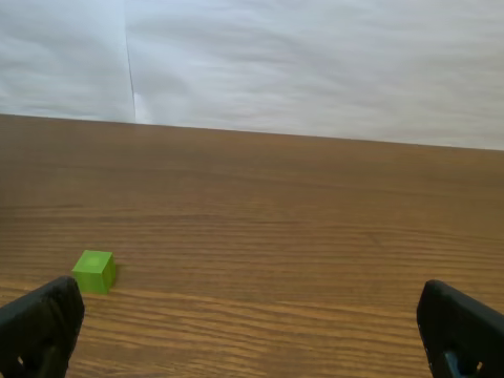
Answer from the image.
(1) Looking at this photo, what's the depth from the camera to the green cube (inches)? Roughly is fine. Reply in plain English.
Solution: Seen from the camera, the green cube lies at a depth of 12 inches.
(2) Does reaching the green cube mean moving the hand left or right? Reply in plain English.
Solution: To grasp the green cube, the jaws have to slide left.
